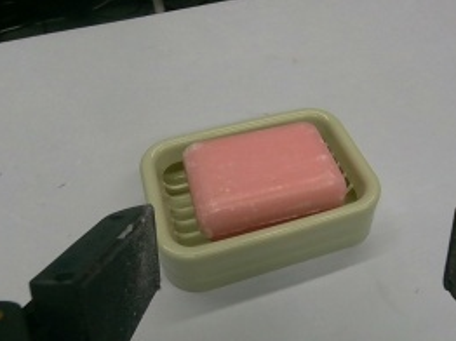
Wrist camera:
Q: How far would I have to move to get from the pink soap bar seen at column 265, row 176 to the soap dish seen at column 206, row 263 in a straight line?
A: About 51 millimeters.
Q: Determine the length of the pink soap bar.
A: About 73 millimeters.
